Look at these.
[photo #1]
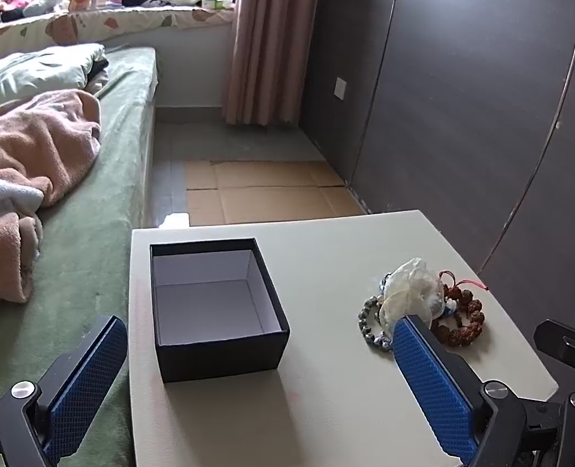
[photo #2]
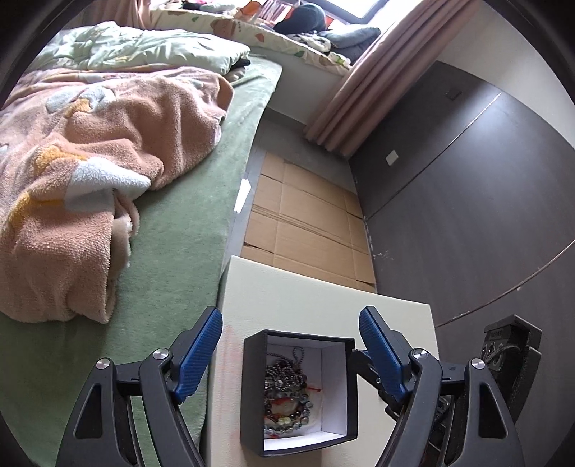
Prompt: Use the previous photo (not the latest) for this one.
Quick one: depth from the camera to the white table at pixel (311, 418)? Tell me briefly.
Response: Around 9.9 inches.

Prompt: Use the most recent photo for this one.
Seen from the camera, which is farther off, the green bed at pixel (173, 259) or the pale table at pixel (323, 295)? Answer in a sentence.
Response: It's the pale table.

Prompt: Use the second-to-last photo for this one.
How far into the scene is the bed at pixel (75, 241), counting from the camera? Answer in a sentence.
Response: It's about 13.9 inches away.

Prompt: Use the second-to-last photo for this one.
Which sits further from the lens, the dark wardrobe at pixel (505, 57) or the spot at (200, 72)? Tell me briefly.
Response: The spot at (200, 72), I'd say.

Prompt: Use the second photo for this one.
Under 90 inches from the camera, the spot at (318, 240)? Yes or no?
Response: Yes.

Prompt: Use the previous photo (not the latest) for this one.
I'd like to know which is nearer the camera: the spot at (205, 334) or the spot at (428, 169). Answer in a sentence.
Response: That would be the spot at (205, 334).

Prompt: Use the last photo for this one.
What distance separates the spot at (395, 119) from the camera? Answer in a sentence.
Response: It's 47.6 inches away.

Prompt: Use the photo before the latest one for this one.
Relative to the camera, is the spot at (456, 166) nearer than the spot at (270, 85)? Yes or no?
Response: Yes.

